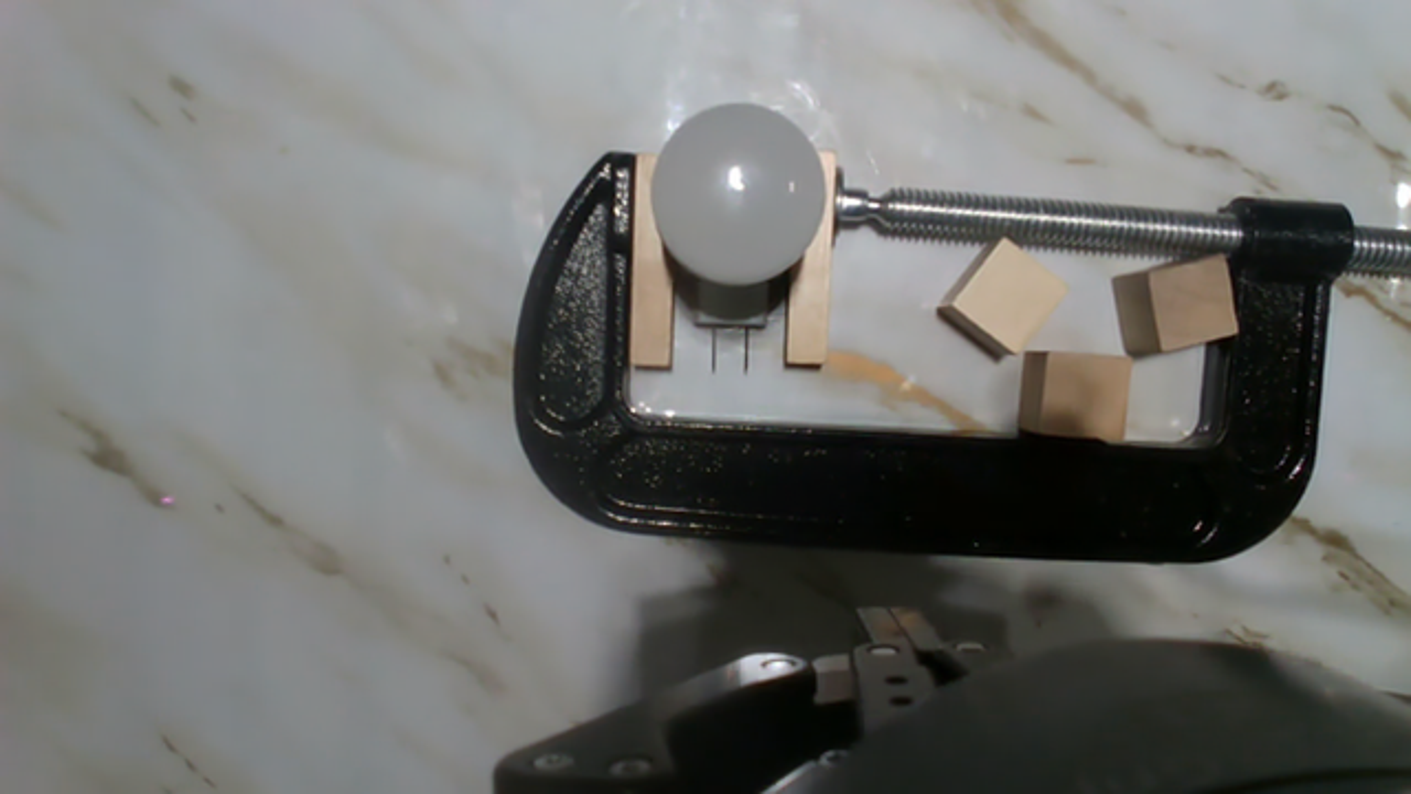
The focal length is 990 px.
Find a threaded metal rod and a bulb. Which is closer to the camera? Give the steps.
Threaded metal rod: pixel (1054, 223), depth: about 36.0 cm
Bulb: pixel (737, 179), depth: about 26.9 cm
Comparison: 26.9 < 36.0
Closer: bulb
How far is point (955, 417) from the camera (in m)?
0.383
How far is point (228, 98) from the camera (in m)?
0.376
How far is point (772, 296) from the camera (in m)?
0.371
